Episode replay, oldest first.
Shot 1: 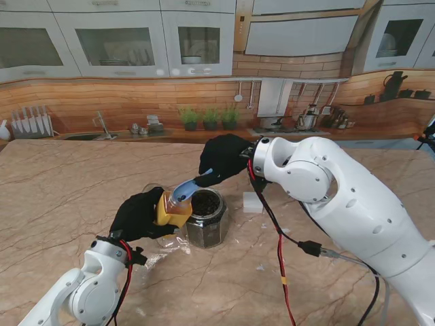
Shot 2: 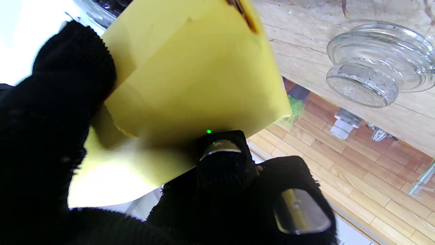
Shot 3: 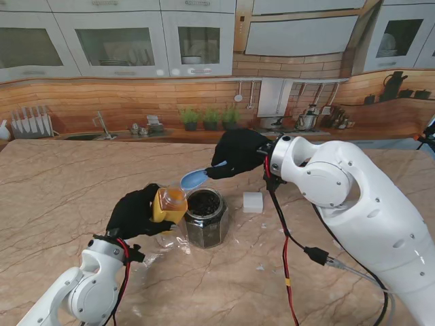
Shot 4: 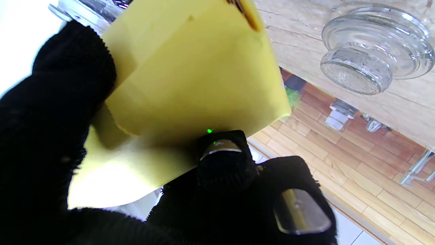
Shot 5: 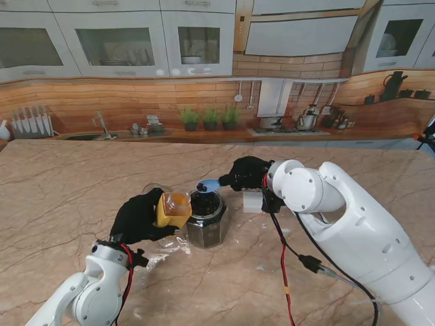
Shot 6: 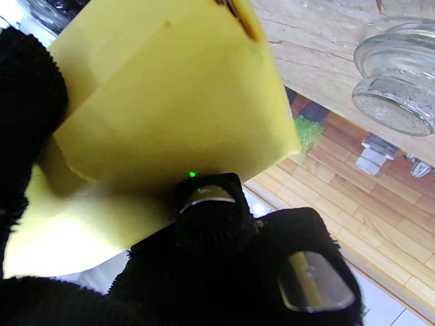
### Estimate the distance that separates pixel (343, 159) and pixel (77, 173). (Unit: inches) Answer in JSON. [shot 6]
{"result_in": 22.5}

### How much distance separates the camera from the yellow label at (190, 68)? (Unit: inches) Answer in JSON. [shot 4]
{"result_in": 2.8}

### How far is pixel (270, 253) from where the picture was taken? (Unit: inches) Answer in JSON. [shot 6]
{"result_in": 2.5}

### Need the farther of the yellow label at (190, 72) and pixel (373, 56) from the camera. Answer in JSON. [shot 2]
{"result": "pixel (373, 56)"}

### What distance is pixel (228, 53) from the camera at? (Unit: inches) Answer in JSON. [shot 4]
{"result_in": 2.8}

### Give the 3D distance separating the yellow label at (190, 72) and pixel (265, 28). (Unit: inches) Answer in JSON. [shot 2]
{"result_in": 10.7}

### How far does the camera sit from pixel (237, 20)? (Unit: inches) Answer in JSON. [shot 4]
{"result_in": 2.6}

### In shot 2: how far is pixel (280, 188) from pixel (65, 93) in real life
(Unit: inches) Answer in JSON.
{"result_in": 2.9}

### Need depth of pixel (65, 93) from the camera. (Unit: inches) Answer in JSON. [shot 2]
{"result_in": 2.1}

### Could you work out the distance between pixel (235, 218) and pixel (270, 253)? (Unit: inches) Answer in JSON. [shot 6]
{"result_in": 0.5}

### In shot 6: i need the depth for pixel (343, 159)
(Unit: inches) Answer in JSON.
{"result_in": 21.8}

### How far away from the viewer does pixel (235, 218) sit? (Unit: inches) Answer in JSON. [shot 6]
{"result_in": 2.7}

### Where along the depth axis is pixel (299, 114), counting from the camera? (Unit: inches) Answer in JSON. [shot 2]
{"result_in": 21.7}

